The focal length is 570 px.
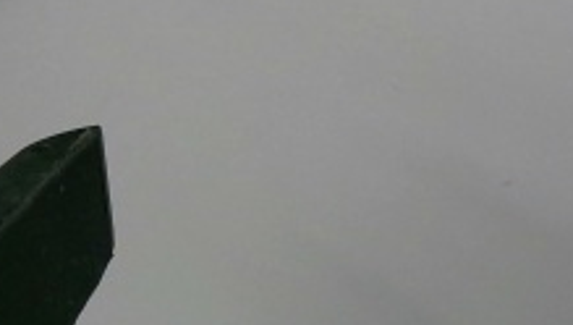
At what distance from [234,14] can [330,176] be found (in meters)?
0.15

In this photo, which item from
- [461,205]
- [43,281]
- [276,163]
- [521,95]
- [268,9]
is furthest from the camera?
[268,9]

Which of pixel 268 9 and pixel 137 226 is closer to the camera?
pixel 137 226

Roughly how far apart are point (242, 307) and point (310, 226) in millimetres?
45

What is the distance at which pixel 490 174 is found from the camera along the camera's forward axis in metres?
0.26

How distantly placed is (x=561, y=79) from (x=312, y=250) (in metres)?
0.17

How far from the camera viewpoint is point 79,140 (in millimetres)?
86

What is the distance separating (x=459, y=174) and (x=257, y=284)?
105mm

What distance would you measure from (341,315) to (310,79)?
5.40 inches

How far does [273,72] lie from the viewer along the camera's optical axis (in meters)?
0.32

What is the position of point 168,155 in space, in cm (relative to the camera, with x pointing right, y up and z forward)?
(-5.7, 0.4, 28.0)

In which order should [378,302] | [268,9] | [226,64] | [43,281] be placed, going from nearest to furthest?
1. [43,281]
2. [378,302]
3. [226,64]
4. [268,9]

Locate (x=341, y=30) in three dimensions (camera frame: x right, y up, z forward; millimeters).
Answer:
(34, 80, 339)

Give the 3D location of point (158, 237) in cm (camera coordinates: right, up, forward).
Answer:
(-5.5, -3.2, 24.9)

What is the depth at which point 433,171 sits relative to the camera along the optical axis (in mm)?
264

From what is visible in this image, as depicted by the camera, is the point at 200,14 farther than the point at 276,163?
Yes

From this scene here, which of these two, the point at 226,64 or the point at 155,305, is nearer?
the point at 155,305

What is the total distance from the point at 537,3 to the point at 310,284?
24.0 centimetres

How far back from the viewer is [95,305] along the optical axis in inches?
9.05

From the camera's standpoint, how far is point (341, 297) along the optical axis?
0.23 metres

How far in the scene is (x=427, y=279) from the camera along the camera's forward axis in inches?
9.00

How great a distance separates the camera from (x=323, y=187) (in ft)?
0.86

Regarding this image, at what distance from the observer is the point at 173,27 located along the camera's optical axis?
350 mm
